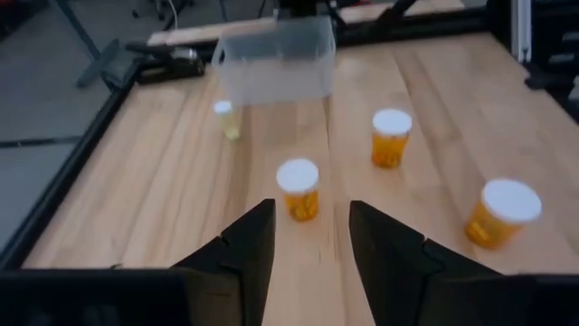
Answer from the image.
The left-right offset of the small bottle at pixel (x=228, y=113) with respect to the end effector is 10.1 centimeters to the left.
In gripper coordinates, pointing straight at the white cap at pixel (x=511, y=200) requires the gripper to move down.
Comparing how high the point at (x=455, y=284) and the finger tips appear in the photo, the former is lower.
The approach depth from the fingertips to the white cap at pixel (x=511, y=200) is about 14.1 centimeters.
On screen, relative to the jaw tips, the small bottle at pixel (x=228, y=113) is higher.
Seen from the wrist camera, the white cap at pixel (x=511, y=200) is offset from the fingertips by 18.9 centimeters to the right.
